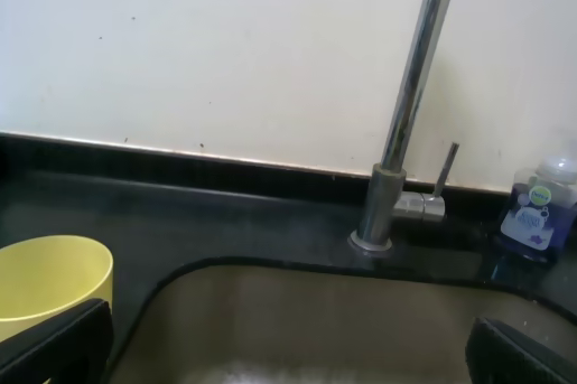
[request] How far off are the gripper fingertips from the faucet at <403, 129>? Use a full sentence.
[reply] From the fingertips, the distance to the faucet at <403, 129> comes to 34 cm.
[request] Does reaching the blue soap bottle at <543, 207> mean moving the hand left or right? Use a full sentence.
[reply] Measured against the claw, the blue soap bottle at <543, 207> lies right.
[request] Please say if the yellow cup at <35, 290> is on the left or right of the tool. Use a full sentence.
[reply] The yellow cup at <35, 290> is positioned to the gripper's left.
[request] The yellow cup at <35, 290>: still ahead of the fingertips after they advance 5.6 cm in the direction they face? (Y/N)
[reply] Y
[request] Quick one: depth of the blue soap bottle at <543, 207>? Use a full sentence.
[reply] The camera's distance to the blue soap bottle at <543, 207> comes out to 43 cm.
